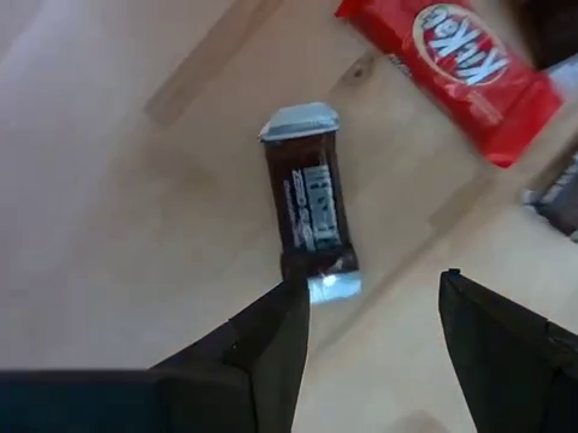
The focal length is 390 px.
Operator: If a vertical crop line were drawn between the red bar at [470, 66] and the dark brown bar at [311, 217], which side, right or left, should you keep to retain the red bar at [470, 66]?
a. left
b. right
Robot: b.
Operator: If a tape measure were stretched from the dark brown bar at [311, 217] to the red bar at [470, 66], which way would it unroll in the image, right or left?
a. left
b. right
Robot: b.
